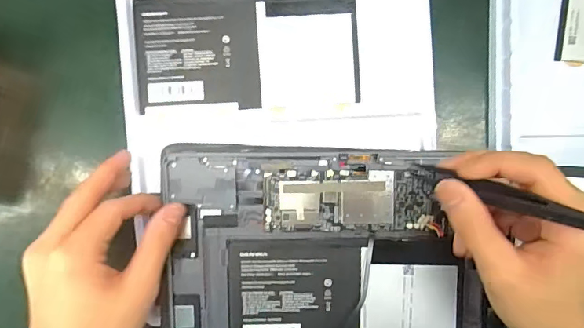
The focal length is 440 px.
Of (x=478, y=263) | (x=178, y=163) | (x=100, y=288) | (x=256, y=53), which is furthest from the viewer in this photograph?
(x=256, y=53)

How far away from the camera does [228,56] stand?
36.3cm

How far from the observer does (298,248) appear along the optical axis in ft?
1.081

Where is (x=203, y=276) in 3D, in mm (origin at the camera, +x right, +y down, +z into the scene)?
(-65, 84, 335)

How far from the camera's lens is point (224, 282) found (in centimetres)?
33.4

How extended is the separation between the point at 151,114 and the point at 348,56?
6.48 inches

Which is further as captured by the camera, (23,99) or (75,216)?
(23,99)

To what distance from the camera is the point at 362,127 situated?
350 millimetres

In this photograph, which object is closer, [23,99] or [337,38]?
[337,38]

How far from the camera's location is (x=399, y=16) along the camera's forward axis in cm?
34.7

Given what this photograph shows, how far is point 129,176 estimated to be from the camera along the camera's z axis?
14.25 inches

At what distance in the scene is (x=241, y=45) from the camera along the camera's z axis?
14.25 inches

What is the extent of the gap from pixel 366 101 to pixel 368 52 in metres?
0.039

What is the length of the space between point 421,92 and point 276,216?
147mm

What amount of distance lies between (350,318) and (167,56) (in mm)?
249

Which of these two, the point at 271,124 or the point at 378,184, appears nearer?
the point at 378,184

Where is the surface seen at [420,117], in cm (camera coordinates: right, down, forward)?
(10.0, -3.6, 33.8)

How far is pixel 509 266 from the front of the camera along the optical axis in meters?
0.232

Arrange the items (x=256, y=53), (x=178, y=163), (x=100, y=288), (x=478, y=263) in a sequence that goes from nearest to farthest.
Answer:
(x=478, y=263), (x=100, y=288), (x=178, y=163), (x=256, y=53)

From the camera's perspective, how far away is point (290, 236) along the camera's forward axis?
330 millimetres

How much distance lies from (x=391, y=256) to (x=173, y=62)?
0.229 metres

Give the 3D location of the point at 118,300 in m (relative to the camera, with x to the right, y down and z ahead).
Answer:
(-0.112, 0.089, 0.298)

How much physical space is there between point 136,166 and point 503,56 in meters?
0.300
